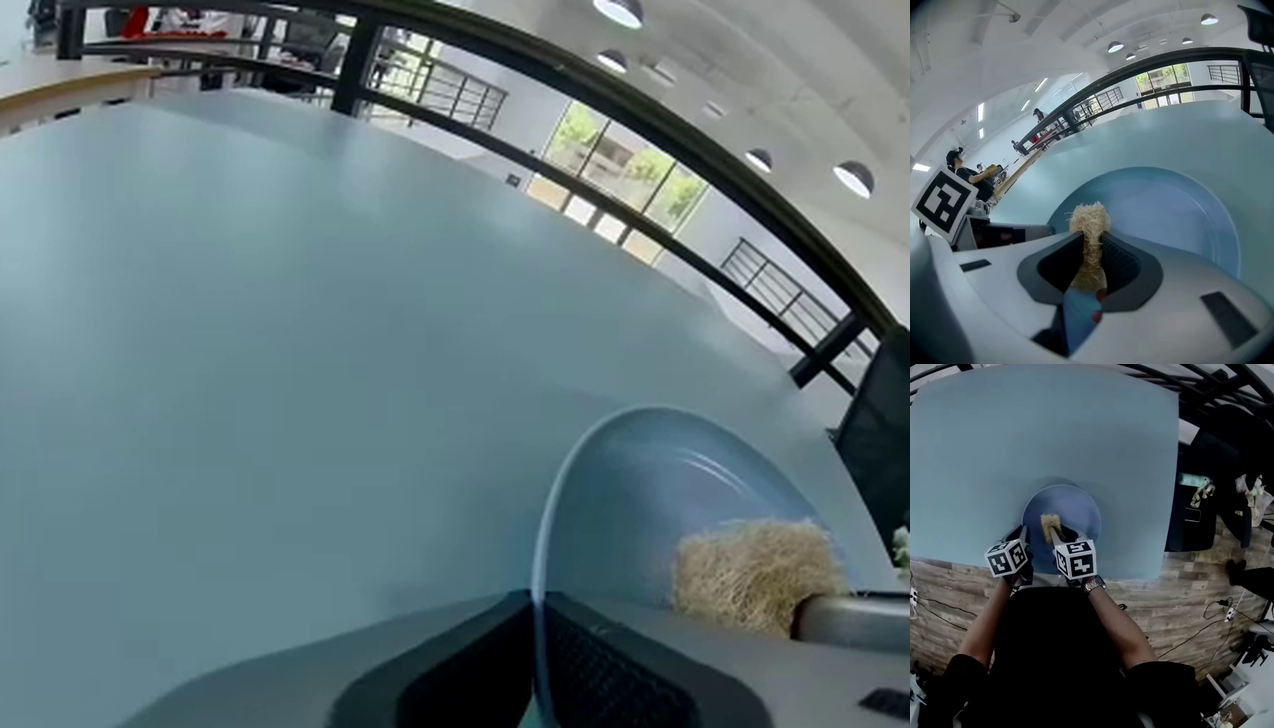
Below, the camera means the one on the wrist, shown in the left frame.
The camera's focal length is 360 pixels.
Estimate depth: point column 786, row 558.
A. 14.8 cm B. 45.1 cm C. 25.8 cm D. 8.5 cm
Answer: D. 8.5 cm
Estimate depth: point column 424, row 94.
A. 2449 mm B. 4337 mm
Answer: B. 4337 mm
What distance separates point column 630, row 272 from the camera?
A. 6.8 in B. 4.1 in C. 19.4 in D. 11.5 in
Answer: C. 19.4 in
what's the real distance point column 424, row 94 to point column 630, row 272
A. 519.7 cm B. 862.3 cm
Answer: A. 519.7 cm
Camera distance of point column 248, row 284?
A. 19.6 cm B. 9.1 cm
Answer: A. 19.6 cm
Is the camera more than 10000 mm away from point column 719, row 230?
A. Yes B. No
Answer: B. No
